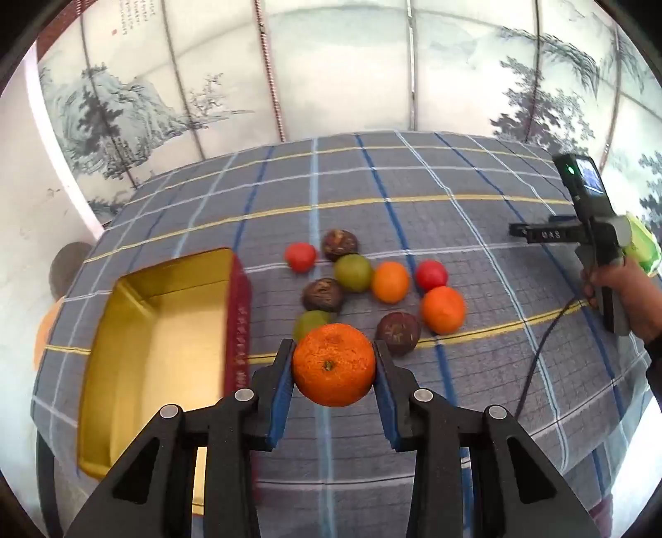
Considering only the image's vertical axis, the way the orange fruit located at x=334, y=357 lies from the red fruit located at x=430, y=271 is down.
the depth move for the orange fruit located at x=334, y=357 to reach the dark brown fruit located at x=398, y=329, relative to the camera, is farther
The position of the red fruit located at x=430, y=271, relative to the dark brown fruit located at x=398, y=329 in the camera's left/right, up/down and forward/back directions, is 0.04m right, 0.05m up and 0.03m forward.
